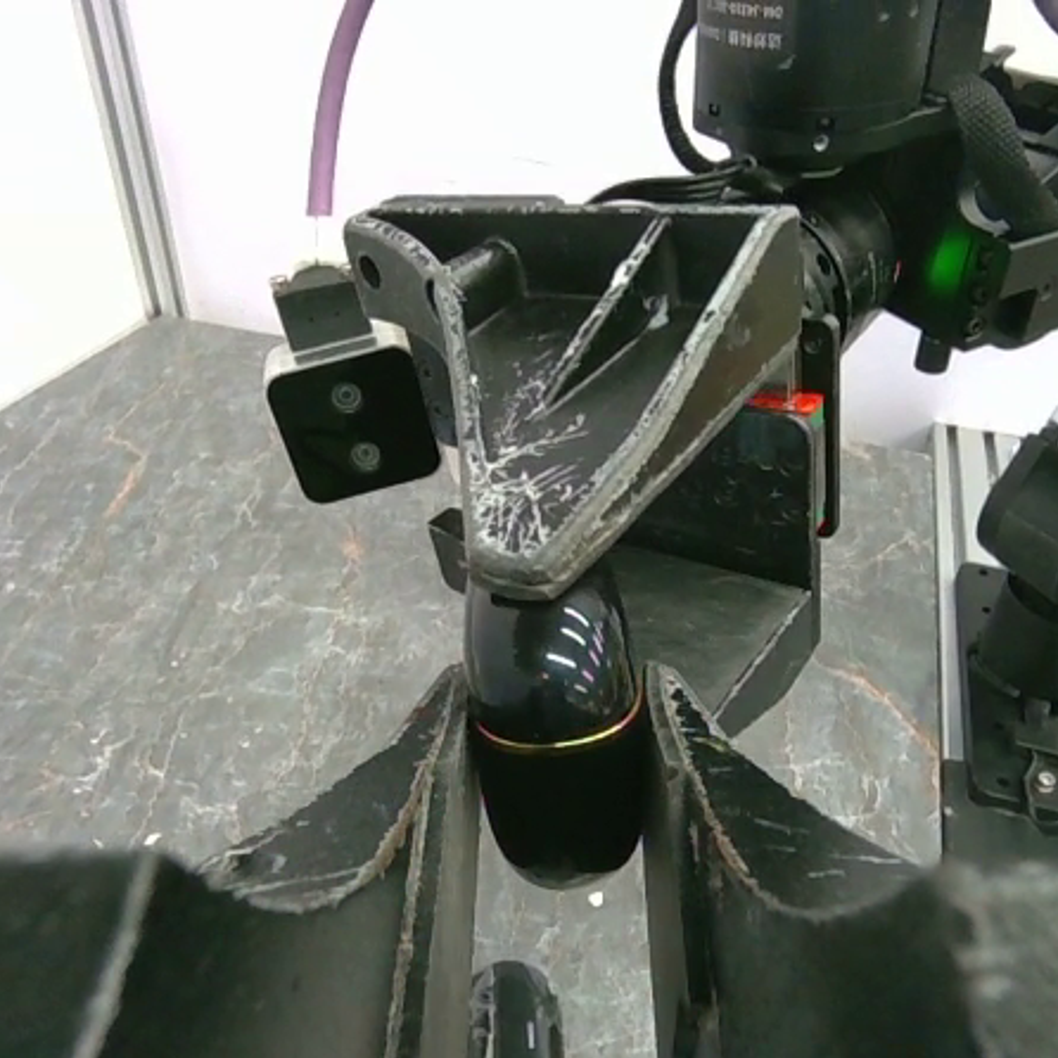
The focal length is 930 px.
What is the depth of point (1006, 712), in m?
0.497
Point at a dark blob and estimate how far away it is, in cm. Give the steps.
Pixel: (556, 686)
Endpoints: (474, 736), (644, 723)
Span in the image = √((644 − 474)² + (736 − 723)²) = 170 px
Real span ≈ 2.3 cm
Distance from the camera = focal length × real span ÷ span in the image = 930 × 2.3 ÷ 170 = 12.6 cm
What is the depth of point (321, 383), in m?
0.244
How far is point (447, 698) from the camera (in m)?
0.131
